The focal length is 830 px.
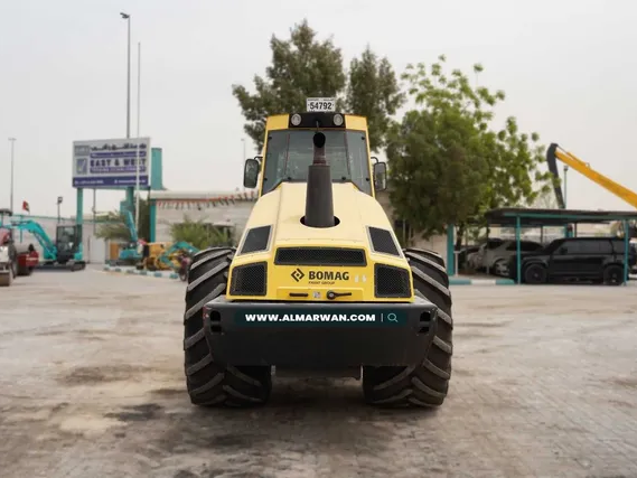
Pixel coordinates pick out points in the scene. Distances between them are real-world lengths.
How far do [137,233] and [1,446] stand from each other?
39.5 metres

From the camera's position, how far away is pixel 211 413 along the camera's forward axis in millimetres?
7377

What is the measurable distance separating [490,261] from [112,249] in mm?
29353

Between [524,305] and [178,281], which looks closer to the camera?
[524,305]

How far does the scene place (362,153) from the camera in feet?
29.0

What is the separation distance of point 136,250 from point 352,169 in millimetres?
35109

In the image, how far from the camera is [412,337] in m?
6.39

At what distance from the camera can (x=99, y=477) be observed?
17.8 ft

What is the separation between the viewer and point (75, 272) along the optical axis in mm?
39383

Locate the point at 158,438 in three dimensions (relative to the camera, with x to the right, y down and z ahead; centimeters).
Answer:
(-126, 157, 649)

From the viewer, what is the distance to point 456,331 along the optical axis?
45.9ft

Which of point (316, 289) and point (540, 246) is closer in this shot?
point (316, 289)

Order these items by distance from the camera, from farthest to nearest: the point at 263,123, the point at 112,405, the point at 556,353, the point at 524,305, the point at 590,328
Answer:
1. the point at 263,123
2. the point at 524,305
3. the point at 590,328
4. the point at 556,353
5. the point at 112,405

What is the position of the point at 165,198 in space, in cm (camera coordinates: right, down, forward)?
(-825, -217, 4445)

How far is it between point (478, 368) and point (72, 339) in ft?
20.9

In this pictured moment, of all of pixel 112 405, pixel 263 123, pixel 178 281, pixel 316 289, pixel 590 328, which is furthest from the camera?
pixel 263 123

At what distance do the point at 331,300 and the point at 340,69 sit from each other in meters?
33.5

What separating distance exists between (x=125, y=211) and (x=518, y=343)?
121 feet

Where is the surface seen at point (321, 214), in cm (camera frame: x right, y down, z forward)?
(3, -21, 696)

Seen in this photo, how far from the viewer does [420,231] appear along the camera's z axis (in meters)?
37.1

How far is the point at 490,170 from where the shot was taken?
4080 centimetres

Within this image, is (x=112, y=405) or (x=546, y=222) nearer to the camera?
(x=112, y=405)

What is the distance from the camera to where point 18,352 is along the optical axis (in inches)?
451
